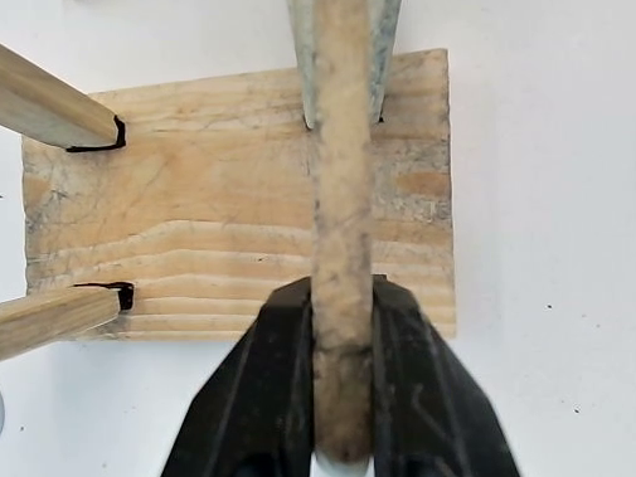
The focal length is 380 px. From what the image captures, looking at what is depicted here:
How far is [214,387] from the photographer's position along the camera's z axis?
0.062 m

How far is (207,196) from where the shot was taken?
0.169 metres

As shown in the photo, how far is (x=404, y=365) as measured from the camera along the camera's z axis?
0.199 ft

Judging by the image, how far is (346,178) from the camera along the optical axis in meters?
0.073

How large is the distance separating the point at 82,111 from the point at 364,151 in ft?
0.471

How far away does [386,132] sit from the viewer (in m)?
0.159

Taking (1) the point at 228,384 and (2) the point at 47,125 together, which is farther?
(2) the point at 47,125

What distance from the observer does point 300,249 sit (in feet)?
0.521

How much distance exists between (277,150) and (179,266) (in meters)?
0.067

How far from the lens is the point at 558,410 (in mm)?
175

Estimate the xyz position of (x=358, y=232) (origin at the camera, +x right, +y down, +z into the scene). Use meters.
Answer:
(0.008, -0.001, 0.073)

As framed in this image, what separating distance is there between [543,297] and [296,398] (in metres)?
0.163

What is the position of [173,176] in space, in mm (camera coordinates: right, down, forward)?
(-64, -27, 173)

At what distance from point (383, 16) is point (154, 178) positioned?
119mm

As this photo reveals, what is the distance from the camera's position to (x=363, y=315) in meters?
0.073

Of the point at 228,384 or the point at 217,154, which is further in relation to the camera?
the point at 217,154

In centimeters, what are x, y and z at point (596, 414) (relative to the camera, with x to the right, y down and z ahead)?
(13.1, 8.3, 17.3)

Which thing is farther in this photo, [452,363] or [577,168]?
[577,168]

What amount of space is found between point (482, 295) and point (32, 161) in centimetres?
22.6

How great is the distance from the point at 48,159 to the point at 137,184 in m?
0.050

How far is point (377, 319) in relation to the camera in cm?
7.0
